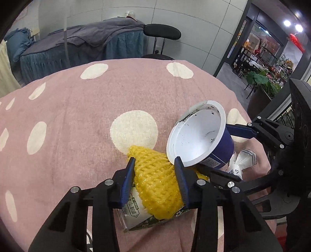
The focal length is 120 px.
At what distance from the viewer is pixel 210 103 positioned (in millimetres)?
122

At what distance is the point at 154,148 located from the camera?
0.163 m

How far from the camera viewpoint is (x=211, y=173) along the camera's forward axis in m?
0.109

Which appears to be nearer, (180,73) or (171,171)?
(171,171)

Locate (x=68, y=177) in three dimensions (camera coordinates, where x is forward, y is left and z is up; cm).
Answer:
(11.5, 11.4, -6.2)

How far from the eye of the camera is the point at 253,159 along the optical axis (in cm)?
14.5

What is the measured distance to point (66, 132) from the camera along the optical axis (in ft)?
0.479

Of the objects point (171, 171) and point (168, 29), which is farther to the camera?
point (168, 29)

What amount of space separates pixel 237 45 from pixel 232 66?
81.8cm

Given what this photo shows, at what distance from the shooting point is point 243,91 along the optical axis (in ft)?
7.205

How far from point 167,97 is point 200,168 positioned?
0.130m

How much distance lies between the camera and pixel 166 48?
0.946m

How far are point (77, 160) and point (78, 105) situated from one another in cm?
9.7

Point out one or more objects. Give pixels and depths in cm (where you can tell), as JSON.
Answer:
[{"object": "yellow foam net sleeve", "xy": [157, 184]}, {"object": "crumpled white paper wrapper", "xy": [241, 163], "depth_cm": 15.4}, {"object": "purple yogurt cup", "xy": [220, 153], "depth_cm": 10.5}]

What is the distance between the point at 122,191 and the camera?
72 mm

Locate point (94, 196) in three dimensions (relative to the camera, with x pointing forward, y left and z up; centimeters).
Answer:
(6.1, 3.9, -4.3)

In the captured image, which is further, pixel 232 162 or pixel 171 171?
pixel 232 162

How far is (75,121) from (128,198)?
0.480 feet
